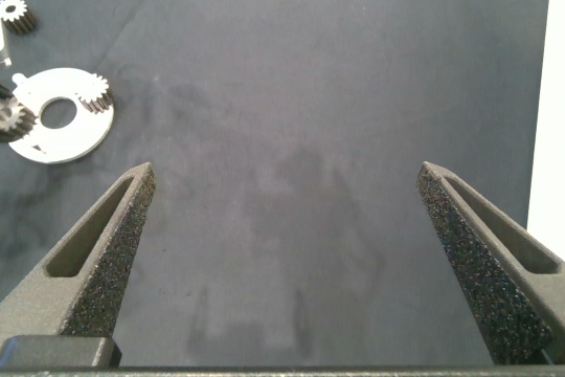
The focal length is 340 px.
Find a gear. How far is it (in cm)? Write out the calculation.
Location: (95, 94)
Edges: (85, 107), (107, 84)
Apparent size = √((107 − 85)² + (107 − 84)²) = 32 px
Real size ≈ 4.1 cm
Depth = focal length × real size ÷ apparent size = 340 × 4.1 ÷ 32 = 43.6 cm
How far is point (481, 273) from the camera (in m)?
0.088
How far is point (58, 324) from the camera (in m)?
0.067
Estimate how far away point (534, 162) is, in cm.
45.3
